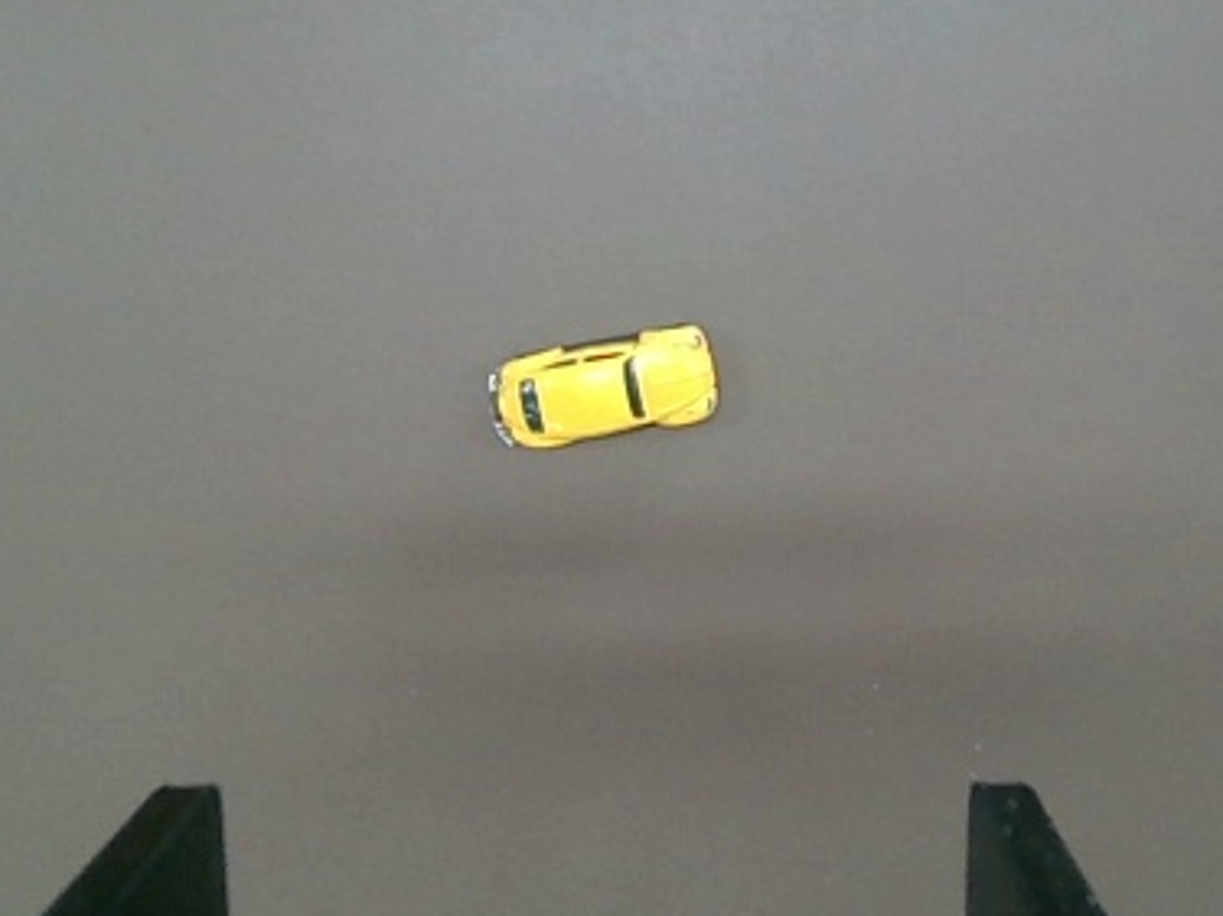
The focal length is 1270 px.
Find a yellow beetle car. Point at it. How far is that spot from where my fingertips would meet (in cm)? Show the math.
Where the fingertips would meet: pixel (599, 811), depth ≈ 16.4 cm
Yellow beetle car: pixel (578, 392), depth ≈ 59.7 cm
Forward = object depth − fingertip depth = 59.7 − 16.4 = 43.3 cm
Right of the fingertips ≈ -3.7 cm
Down from the fingertips ≈ -3.4 cm
Distance = √(forward² + right² + down²) = √(43.3² + (-3.7)² + (-3.4)²) = 43.6 cm
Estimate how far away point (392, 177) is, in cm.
62.1
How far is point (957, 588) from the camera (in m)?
0.634
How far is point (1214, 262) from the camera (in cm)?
61.3
